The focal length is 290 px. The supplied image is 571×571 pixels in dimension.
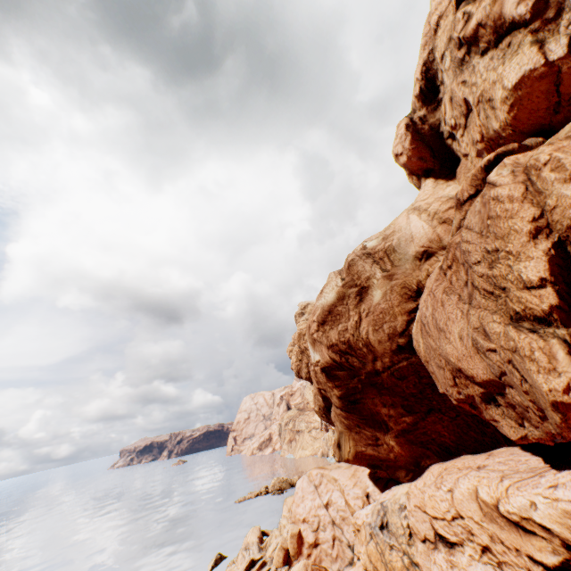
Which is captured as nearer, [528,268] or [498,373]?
[528,268]

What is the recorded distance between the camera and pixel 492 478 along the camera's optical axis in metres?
12.5

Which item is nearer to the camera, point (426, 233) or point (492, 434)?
point (426, 233)

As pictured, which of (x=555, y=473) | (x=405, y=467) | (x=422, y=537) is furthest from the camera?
(x=405, y=467)

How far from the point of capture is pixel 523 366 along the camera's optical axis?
7.52 metres

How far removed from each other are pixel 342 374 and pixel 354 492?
42.9 ft

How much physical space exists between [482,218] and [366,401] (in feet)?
46.5

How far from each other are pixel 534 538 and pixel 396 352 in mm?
8737

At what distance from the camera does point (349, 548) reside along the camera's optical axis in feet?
79.3

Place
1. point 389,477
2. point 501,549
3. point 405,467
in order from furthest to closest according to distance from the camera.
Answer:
1. point 389,477
2. point 405,467
3. point 501,549

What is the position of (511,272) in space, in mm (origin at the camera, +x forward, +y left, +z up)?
(7859, -6226, 356)

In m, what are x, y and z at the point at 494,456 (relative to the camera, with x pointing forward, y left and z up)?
(14.68, -10.76, -8.78)

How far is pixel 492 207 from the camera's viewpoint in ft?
27.1

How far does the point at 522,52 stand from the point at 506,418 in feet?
42.8

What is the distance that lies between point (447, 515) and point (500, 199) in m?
14.6

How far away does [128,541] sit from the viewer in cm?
5353

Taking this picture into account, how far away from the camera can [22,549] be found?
204 feet

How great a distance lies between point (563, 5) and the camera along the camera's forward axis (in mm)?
9086

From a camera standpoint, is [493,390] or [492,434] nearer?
[493,390]

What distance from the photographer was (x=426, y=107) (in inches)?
660

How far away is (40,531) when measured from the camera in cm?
7388

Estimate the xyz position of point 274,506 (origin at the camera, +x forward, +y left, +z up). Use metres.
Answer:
(55.91, 2.18, -43.24)

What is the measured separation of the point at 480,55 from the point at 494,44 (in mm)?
794
